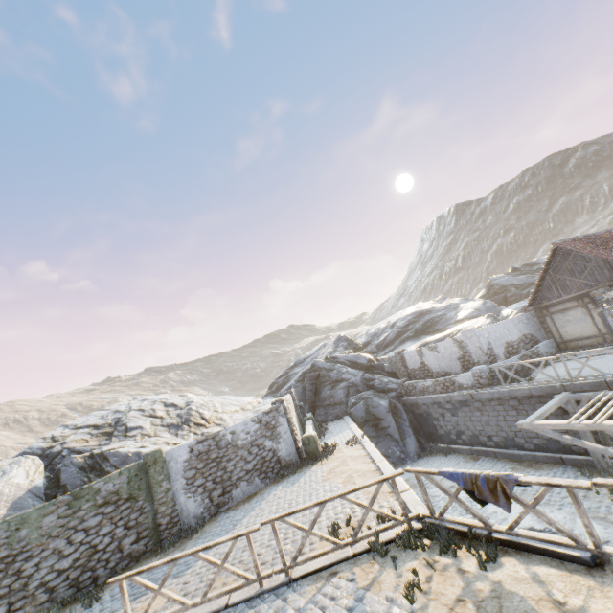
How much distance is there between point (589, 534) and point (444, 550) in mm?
2298

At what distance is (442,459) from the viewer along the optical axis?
58.4 ft

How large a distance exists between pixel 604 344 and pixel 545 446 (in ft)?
22.5

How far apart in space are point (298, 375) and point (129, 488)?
1770 centimetres

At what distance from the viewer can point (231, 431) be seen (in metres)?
13.5

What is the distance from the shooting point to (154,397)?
25406 mm

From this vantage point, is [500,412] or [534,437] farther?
[500,412]

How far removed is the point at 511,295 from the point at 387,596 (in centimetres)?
3658

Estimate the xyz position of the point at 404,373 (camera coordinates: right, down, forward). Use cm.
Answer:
(722, 490, 2255)

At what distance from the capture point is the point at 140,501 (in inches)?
433

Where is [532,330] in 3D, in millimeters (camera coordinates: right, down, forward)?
(13707, 1484, 18625)

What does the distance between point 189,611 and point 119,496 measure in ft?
18.6

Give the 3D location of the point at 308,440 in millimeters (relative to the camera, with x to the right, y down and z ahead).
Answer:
(115, 6413, 14711)

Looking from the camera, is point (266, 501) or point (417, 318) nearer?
point (266, 501)

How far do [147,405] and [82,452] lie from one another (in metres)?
6.31

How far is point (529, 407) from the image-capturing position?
1433 cm

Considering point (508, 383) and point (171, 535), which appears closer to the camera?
point (171, 535)

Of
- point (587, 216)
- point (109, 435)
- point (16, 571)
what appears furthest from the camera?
point (587, 216)

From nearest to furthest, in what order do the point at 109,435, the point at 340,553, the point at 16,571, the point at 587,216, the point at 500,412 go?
the point at 340,553 < the point at 16,571 < the point at 500,412 < the point at 109,435 < the point at 587,216

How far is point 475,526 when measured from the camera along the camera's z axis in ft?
19.6

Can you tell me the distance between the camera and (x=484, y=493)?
18.6 feet

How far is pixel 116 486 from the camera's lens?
35.4 ft

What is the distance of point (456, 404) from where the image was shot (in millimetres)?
17922
